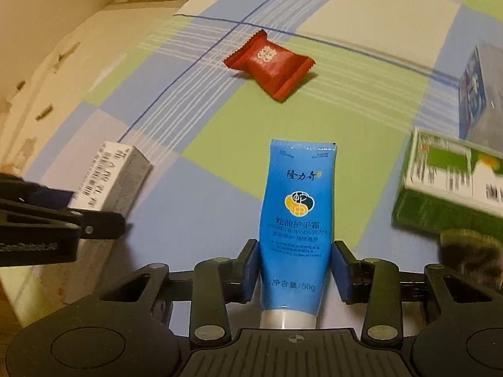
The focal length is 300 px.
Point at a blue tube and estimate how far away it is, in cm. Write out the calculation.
Location: (297, 220)
Edge pixels: (259, 233), (333, 236)
Apparent size = sqrt((333 - 259)**2 + (236 - 233)**2) = 74 px
Actual size ~ 3.7 cm
Depth = focal length * actual size / apparent size = 300 * 3.7 / 74 = 15.0 cm
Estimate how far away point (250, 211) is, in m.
0.187
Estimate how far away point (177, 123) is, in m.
0.233
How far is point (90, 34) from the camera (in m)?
0.977
